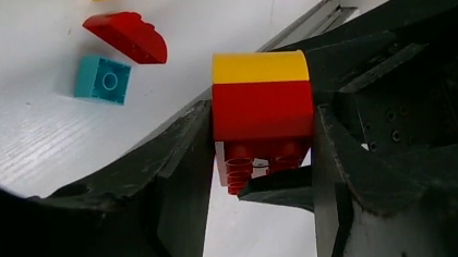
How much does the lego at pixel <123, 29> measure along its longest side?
approx. 0.061 m
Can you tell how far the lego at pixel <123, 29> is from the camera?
approx. 0.319 m
